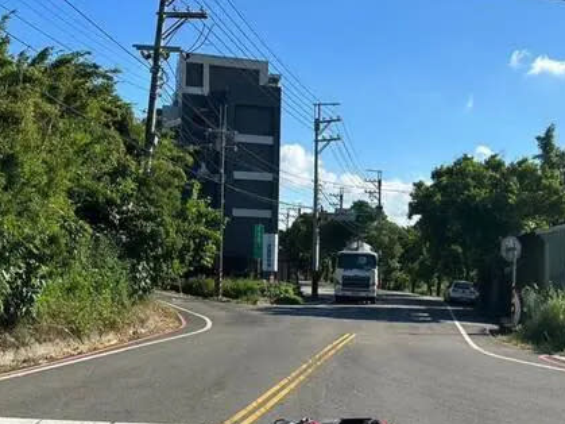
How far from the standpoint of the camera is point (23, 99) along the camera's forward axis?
19.9 meters

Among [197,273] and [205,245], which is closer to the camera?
[205,245]

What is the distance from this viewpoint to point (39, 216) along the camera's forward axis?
1722 cm

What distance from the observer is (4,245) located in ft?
51.5

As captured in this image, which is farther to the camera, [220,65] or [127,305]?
[220,65]

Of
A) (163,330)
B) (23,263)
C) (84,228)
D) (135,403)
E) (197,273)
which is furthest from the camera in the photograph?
(197,273)

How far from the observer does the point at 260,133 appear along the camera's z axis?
2611 inches

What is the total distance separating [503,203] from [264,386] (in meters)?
31.3

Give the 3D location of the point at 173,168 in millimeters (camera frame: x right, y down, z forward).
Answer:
(-3736, -1488, 28611)

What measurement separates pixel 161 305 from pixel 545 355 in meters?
16.8

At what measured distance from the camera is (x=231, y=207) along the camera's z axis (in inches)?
2579

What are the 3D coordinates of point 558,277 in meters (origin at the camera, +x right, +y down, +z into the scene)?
(12.27, 2.89, 35.03)

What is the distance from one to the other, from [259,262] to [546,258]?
27831 millimetres

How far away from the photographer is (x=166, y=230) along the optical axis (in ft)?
88.0

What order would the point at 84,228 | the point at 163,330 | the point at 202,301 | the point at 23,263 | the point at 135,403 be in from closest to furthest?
the point at 135,403 → the point at 23,263 → the point at 84,228 → the point at 163,330 → the point at 202,301

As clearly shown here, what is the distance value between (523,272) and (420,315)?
6258mm

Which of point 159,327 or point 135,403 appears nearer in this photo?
point 135,403

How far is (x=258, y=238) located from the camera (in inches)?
2150

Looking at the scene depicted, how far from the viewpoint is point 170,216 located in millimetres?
27513

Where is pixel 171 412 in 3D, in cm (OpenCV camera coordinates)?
(-139, 253, 1024)

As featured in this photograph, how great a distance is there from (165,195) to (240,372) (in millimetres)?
13369

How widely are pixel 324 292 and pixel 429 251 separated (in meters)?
21.4

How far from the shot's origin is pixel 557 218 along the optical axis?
43305 mm
